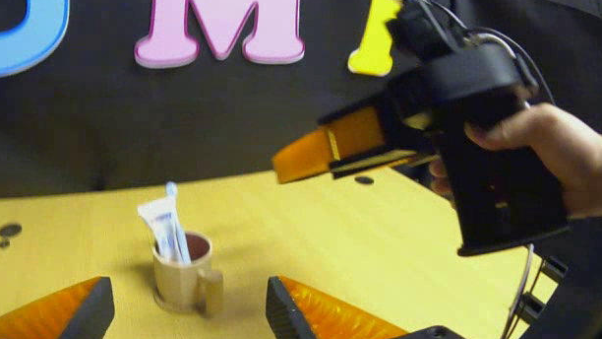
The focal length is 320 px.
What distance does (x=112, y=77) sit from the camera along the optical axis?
443 millimetres

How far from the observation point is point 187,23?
465mm

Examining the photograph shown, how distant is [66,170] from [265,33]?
503 mm

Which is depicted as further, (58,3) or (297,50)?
(297,50)

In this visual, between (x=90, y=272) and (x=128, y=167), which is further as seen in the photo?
(x=128, y=167)

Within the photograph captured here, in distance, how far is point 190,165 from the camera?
624 millimetres

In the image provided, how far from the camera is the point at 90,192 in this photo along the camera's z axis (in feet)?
1.778

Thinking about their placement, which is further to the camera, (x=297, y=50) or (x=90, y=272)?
(x=297, y=50)

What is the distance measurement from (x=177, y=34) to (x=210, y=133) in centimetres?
23.5

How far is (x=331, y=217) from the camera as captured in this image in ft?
2.107

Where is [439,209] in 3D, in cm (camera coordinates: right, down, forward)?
(35.2, 11.3, 72.8)

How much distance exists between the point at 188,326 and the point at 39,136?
0.455 metres

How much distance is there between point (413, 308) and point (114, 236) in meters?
0.522

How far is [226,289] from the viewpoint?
0.424m

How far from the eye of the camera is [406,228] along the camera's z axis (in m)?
0.640

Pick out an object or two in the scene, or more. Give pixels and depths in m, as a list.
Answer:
- desktop (374, 245): 0.573 m

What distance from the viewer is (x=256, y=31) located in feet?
1.784

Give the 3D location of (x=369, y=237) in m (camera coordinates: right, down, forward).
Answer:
(0.140, 0.148, 0.595)
